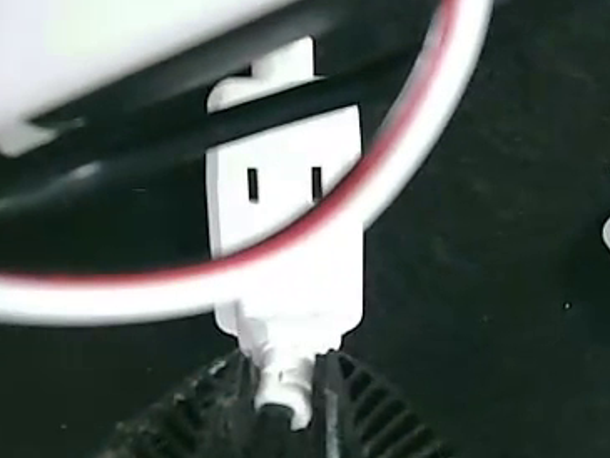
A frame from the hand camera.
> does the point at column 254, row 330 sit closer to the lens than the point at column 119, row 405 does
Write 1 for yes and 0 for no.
1
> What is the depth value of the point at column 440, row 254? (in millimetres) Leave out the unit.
166
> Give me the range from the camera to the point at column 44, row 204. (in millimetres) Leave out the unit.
155
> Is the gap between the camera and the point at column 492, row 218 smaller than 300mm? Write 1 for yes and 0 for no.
1
